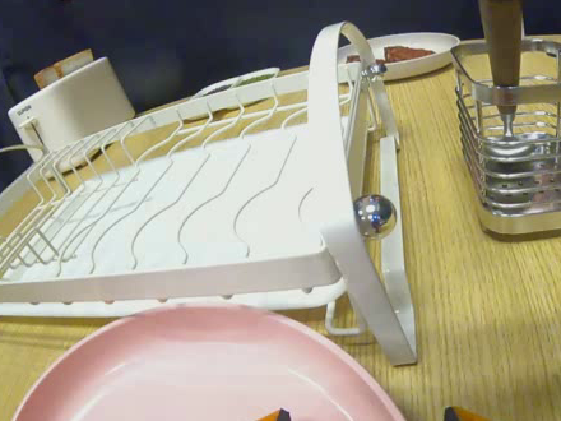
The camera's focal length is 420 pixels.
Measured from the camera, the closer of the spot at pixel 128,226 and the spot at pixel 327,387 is the spot at pixel 327,387.
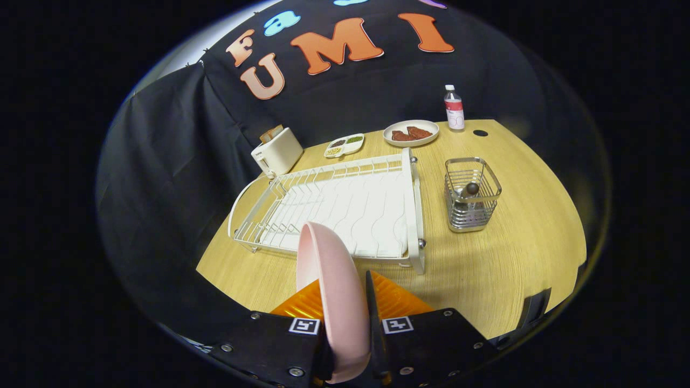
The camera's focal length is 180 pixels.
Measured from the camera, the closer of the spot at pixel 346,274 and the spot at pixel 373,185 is the spot at pixel 346,274.
